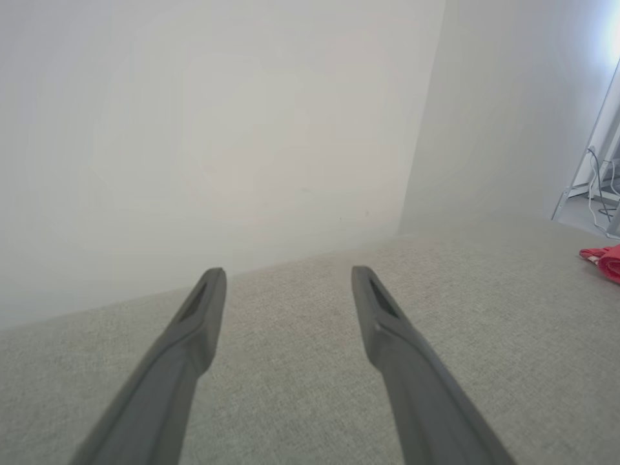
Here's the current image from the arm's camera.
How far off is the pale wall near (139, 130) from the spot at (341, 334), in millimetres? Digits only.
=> 340
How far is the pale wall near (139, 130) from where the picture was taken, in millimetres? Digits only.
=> 376
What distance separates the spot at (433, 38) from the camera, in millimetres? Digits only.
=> 571
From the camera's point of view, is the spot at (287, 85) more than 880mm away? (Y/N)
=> N
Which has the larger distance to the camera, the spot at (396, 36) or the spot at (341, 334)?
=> spot at (396, 36)
